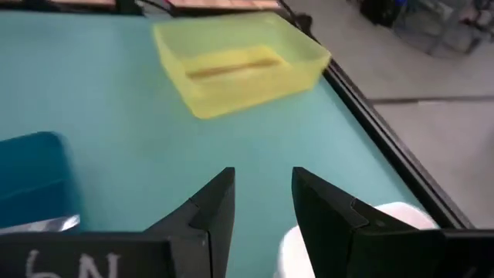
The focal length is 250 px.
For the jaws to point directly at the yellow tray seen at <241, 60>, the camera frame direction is up.
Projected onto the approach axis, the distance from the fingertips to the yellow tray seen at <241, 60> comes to 421 mm.
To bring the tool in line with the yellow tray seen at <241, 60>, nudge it left.
